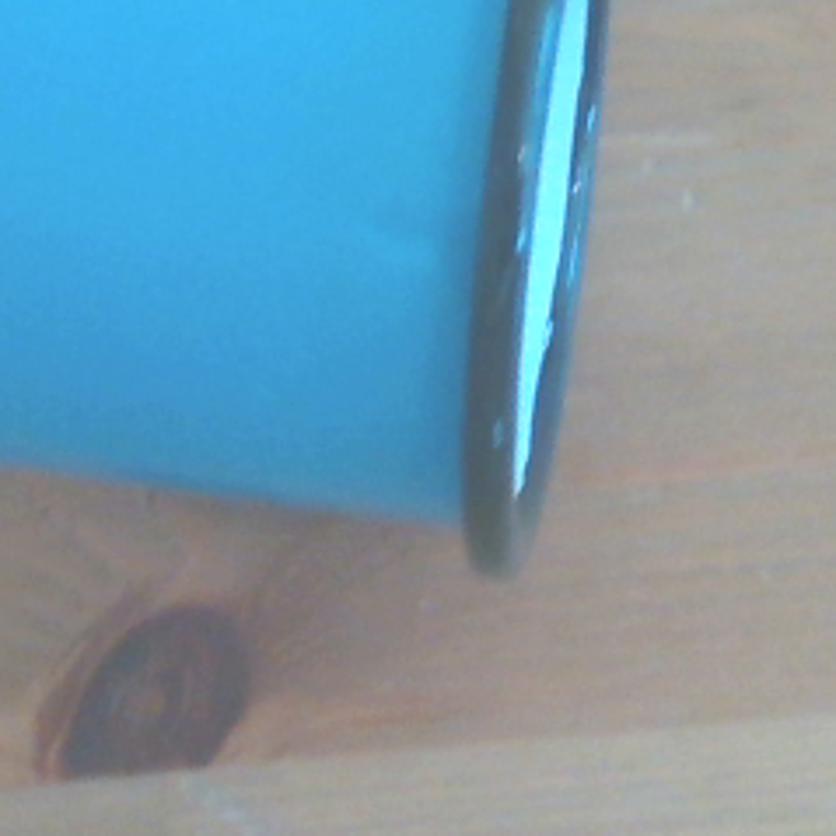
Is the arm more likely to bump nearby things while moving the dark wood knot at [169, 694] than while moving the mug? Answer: no
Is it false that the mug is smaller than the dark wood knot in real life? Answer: yes
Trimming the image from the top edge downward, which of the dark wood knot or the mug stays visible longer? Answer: the dark wood knot
